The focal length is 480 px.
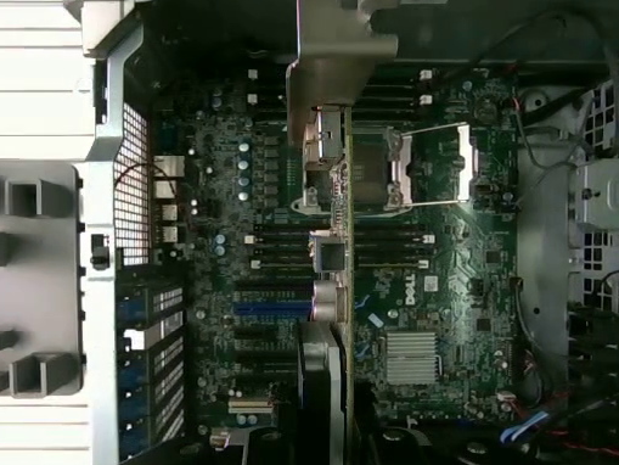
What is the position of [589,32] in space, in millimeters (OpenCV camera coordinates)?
(203, -145, 358)

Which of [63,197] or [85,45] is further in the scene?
[63,197]

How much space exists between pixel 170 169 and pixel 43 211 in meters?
0.111

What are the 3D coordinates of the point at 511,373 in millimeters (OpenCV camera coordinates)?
(176, 122, 413)

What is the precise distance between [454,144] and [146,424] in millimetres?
326

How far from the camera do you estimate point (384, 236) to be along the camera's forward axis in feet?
1.349

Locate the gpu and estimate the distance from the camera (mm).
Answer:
[324, 425], 128 mm

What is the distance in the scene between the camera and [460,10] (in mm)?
328

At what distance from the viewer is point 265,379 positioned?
1.324ft

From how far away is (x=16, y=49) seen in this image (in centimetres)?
42.9

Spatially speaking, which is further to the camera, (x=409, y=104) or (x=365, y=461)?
(x=409, y=104)

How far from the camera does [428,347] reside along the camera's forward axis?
1.335 ft

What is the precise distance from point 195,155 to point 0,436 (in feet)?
1.025

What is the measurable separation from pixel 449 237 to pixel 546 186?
0.334 feet

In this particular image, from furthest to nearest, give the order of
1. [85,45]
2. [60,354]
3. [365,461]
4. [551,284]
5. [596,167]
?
[551,284]
[60,354]
[596,167]
[85,45]
[365,461]

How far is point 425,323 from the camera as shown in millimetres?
412

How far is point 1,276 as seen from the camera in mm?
417

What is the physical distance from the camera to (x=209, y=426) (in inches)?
15.84
